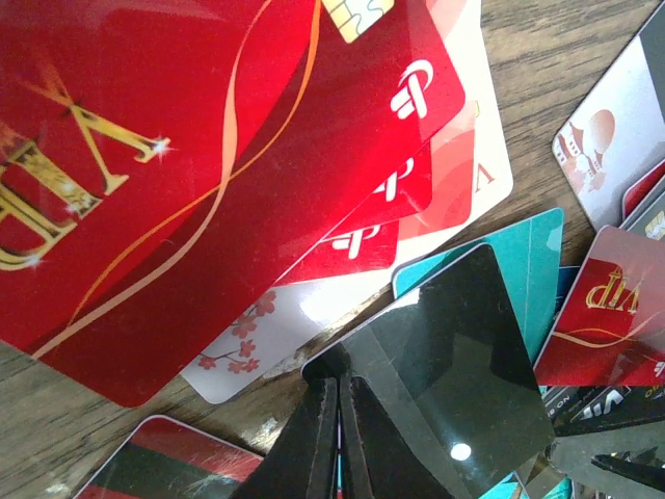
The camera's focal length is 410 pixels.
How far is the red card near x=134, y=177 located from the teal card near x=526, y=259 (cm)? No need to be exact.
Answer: 9 centimetres
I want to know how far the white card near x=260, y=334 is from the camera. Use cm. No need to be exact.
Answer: 8 centimetres
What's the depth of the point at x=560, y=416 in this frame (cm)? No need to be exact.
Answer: 14 centimetres
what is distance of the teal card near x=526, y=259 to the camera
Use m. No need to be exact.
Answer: 0.11 metres
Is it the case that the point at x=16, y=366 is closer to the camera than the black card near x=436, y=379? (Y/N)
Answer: Y
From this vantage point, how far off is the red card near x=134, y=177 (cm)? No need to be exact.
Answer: 6 centimetres
